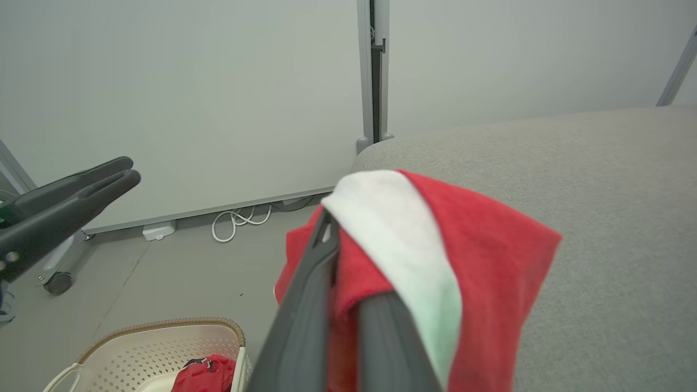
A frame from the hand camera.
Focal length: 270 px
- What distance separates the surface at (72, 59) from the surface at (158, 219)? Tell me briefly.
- ~478mm
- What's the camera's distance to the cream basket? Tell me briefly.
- Roughly 474mm from the viewpoint.
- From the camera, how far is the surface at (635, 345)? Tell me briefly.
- Roughly 186mm.
